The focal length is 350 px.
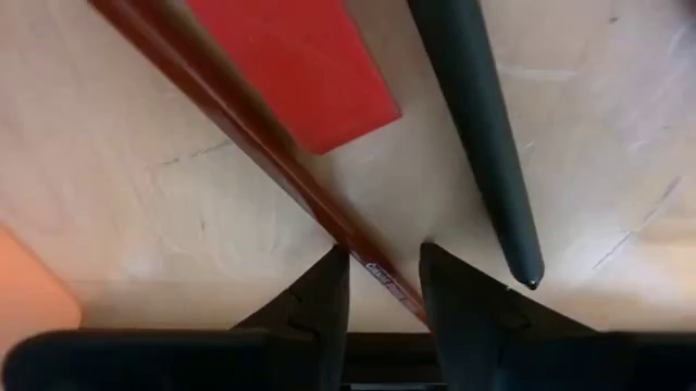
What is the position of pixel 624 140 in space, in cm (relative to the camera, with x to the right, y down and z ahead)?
(5.8, -1.2, 7.3)

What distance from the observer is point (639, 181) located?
0.082m

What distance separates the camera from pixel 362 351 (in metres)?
0.131

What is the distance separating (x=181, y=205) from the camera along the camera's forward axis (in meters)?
0.081

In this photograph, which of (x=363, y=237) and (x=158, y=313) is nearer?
(x=363, y=237)

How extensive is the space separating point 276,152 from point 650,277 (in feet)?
0.400

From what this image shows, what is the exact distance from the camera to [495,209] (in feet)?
0.263

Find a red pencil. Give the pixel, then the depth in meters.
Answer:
(262, 154), 0.072 meters

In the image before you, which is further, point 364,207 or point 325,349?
point 364,207

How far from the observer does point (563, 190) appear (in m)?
0.079

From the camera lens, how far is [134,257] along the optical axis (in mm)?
94

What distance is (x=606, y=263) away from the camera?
0.101 m

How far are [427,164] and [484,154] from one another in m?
0.012

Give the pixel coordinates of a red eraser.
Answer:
(295, 65)

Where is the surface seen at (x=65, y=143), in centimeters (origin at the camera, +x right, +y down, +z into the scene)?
(-5.5, -1.0, 6.8)

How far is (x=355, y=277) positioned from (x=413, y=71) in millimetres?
65

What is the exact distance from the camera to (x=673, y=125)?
71mm

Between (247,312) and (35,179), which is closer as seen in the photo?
(35,179)

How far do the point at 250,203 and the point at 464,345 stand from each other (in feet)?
0.186
